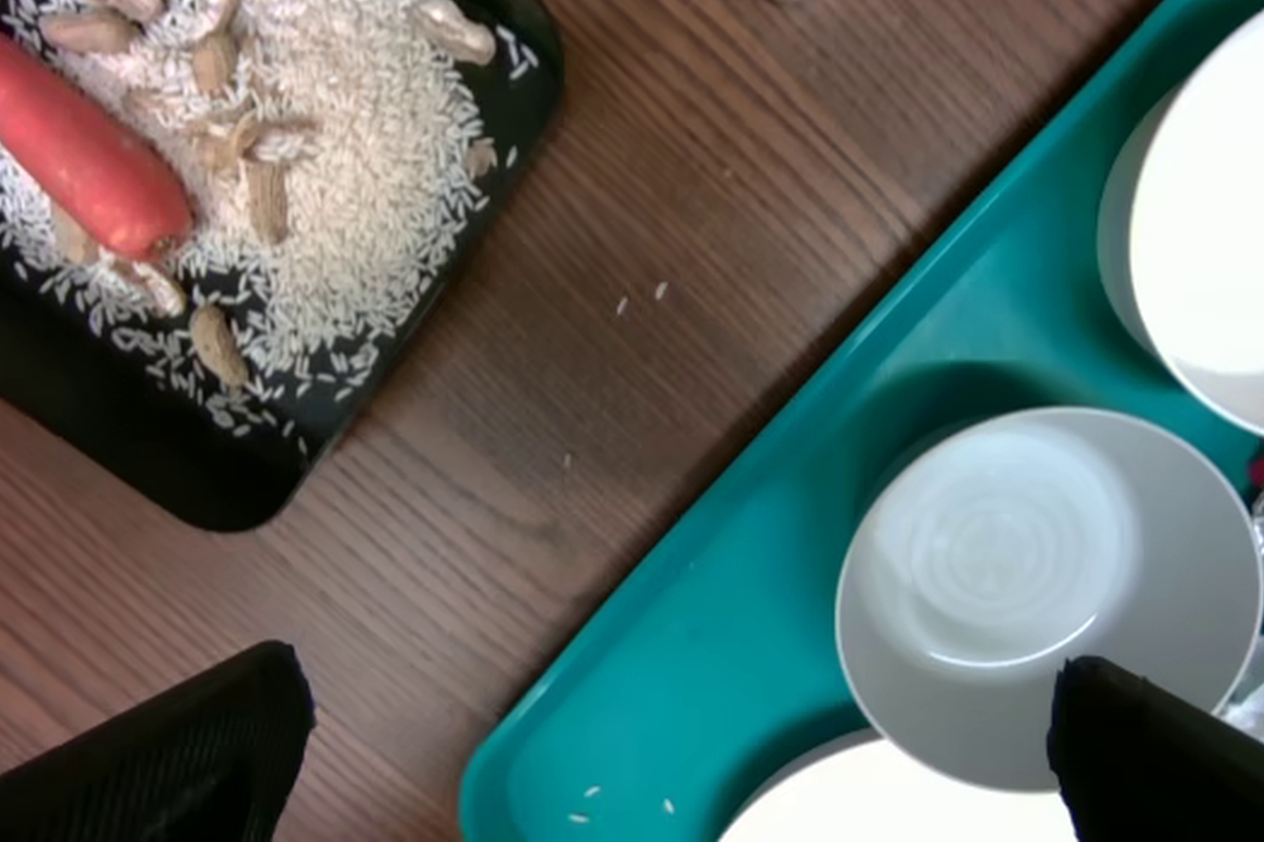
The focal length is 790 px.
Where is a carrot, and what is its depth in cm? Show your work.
Location: (88, 158)
Edges: (5, 146), (66, 85)
Size in the image = sqrt((66 - 5)^2 + (146 - 85)^2) = 86 px
True size ≈ 2.5 cm
Depth = focal length * true size / size in the image = 790 * 2.5 / 86 = 23.0 cm
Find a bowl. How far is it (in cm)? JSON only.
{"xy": [1052, 544], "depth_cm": 26.2}
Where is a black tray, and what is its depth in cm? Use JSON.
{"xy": [223, 478], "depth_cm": 26.2}
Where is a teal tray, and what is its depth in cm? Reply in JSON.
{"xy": [693, 693], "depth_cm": 28.5}
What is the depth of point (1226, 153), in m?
0.213
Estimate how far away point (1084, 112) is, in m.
0.222
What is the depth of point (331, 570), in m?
0.285
